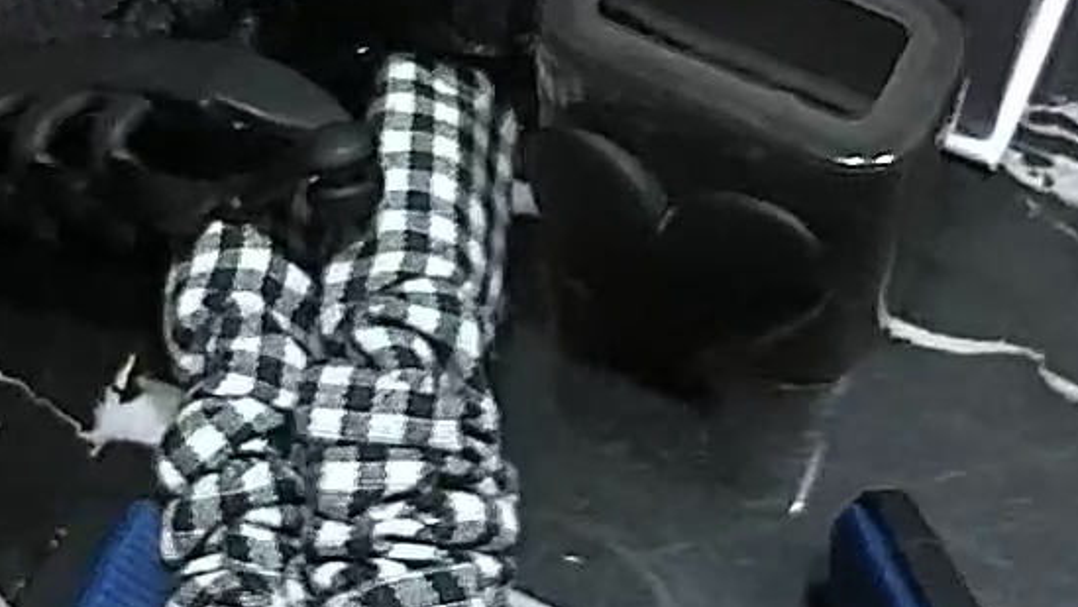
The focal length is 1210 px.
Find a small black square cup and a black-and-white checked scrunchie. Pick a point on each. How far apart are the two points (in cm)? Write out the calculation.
Small black square cup: pixel (735, 181), depth ≈ 11.8 cm
Black-and-white checked scrunchie: pixel (362, 476), depth ≈ 11.0 cm
Difference across the image ≈ 4.5 cm
Depth difference = 11.8 − 11.0 = 0.8 cm
Total distance = √(difference across the image² + depth difference²) = √(4.5² + 0.8²) = 4.6 cm
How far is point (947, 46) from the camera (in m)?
0.118
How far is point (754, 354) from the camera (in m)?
0.136
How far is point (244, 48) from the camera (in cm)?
14.0
